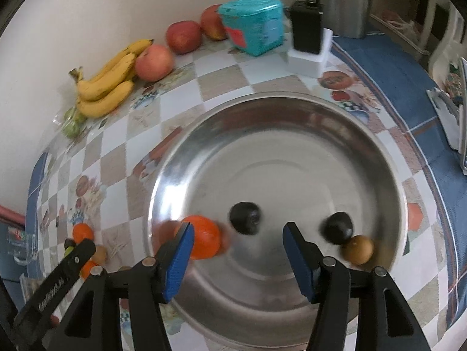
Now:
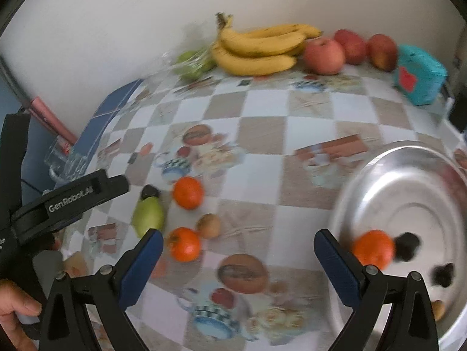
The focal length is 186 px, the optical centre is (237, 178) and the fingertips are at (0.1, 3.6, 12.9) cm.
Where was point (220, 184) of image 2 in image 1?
[99, 219]
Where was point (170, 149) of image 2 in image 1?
[72, 205]
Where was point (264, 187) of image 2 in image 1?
[120, 210]
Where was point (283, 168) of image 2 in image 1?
[127, 189]
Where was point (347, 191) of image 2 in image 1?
[153, 192]
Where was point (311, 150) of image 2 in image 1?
[143, 163]
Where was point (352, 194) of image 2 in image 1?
[156, 193]
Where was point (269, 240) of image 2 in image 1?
[132, 250]
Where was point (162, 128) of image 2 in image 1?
[65, 189]
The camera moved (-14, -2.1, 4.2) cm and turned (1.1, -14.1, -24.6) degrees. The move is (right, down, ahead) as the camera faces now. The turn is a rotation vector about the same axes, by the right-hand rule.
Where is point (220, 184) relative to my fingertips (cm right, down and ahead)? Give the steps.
In image 1: (99, 219)
Lens distortion: too large to triangulate
Estimated depth ≈ 22.5 cm
Right of the camera = (x - centre x) · depth / focal length = (220 - 237) · 22.5 / 186 = -2.1 cm
Down from the camera = (y - centre y) · depth / focal length = (184 - 178) · 22.5 / 186 = 0.7 cm
From the fingertips = (right, down, depth) - fingertips = (-2.1, 0.7, 22.5) - (0.1, 3.6, 12.9) = (-2.2, -2.9, 9.6) cm
Is that point where the fingertips would close? no
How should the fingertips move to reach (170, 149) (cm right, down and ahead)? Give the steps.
In image 1: (72, 205)
Lens distortion: too large to triangulate
Estimated depth ≈ 28.1 cm
Right of the camera ≈ -10.7 cm
Down from the camera ≈ -4.5 cm
From the fingertips = (right, down, depth) - fingertips = (-10.7, -4.5, 28.1) - (0.1, 3.6, 12.9) = (-10.8, -8.1, 15.2) cm
Is that point where the fingertips would close? no
